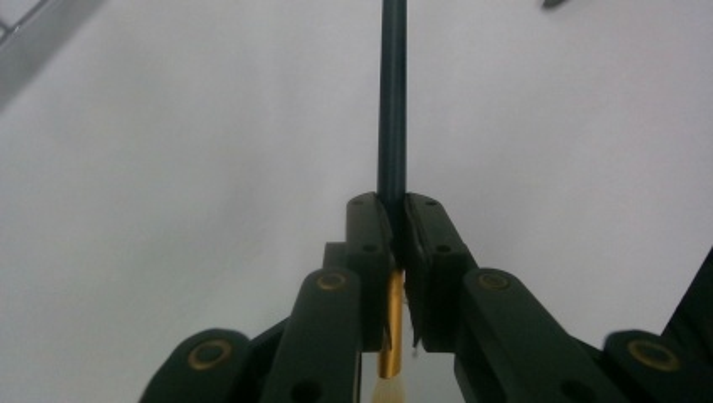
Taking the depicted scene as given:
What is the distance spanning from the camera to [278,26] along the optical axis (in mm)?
170

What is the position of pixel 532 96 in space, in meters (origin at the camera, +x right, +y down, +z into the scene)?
(0.090, -0.054, 0.186)

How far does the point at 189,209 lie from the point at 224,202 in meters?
0.015

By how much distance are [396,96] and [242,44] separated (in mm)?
108

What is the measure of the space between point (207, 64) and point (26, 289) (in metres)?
0.119

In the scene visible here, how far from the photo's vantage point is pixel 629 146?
19.2cm

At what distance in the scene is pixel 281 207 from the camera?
16.4cm

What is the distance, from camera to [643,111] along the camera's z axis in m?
0.195

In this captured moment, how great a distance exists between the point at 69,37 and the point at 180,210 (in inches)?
3.49

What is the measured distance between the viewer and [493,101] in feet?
0.600

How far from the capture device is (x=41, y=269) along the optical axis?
148mm

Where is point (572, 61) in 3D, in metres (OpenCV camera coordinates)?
(0.114, -0.074, 0.191)

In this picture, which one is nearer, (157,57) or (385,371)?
(385,371)

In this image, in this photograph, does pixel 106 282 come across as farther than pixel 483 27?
No

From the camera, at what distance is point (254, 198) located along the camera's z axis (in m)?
0.162

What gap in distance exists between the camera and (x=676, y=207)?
193 millimetres

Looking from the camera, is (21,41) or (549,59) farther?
(549,59)
